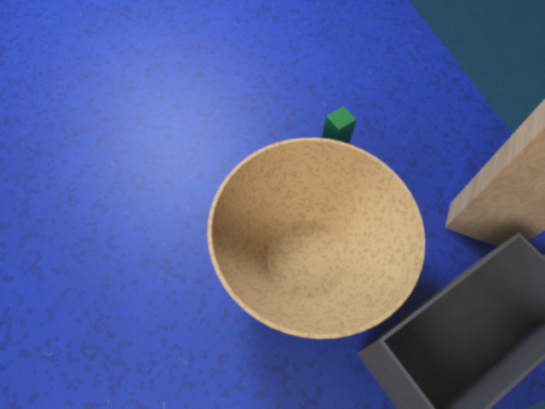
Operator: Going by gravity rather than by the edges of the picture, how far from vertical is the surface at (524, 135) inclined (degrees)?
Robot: around 0 degrees
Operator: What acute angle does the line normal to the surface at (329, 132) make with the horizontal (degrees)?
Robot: around 0 degrees
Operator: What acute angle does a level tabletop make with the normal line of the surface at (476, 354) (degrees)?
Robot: around 90 degrees
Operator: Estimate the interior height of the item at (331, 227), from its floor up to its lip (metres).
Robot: around 0.071 metres
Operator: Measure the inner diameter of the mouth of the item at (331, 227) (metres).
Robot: around 0.160 metres
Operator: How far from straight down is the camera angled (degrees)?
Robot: around 27 degrees
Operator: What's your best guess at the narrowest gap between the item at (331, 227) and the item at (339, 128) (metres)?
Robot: around 0.042 metres
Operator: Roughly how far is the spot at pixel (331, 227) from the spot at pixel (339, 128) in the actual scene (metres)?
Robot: around 0.095 metres
